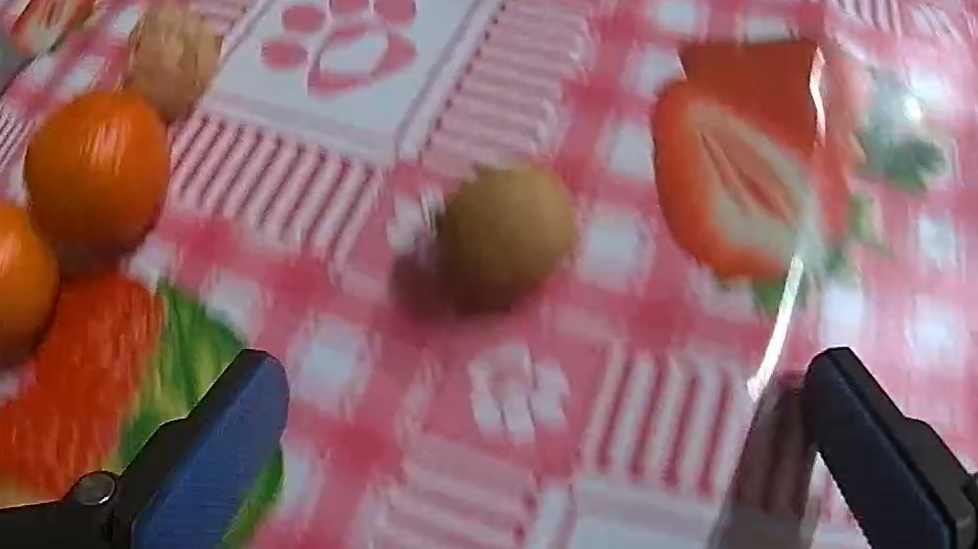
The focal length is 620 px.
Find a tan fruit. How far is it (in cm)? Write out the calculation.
Pixel: (506, 227)
Edge pixels: (464, 184), (540, 281)
Apparent size = √((540 − 464)² + (281 − 184)²) = 123 px
Physical size ≈ 2.3 cm
Distance from the camera = focal length × physical size / apparent size = 620 × 2.3 / 123 = 11.6 cm
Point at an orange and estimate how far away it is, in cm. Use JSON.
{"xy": [99, 155], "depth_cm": 10.8}
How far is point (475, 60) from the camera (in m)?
0.159
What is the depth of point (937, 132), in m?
0.149
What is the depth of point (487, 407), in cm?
11.2
